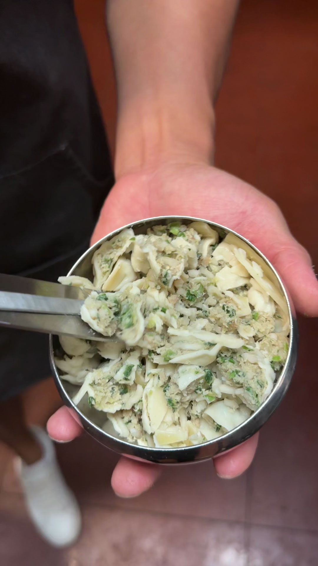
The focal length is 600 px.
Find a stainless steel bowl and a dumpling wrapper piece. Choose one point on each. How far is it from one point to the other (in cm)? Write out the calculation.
Stainless steel bowl: at (187, 452), depth ≈ 28.2 cm
Dumpling wrapper piece: at (209, 337), depth ≈ 30.6 cm
Gap across the image ≈ 5.4 cm
Depth gap = 30.6 − 28.2 = 2.4 cm
Straight-line distance = √(gap across the image² + depth gap²) = √(5.4² + 2.4²) = 5.9 cm
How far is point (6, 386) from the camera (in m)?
0.438
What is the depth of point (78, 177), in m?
0.416
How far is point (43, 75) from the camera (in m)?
0.348
